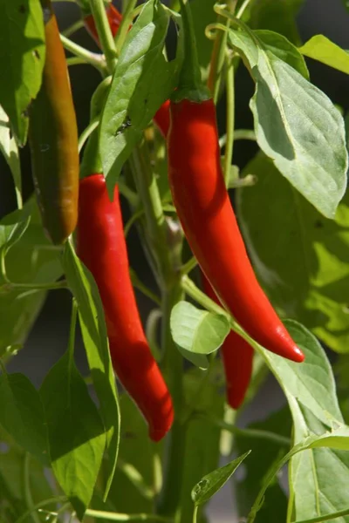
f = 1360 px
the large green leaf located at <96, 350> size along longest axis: 0.086 meters
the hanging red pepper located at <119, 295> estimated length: 0.113 meters
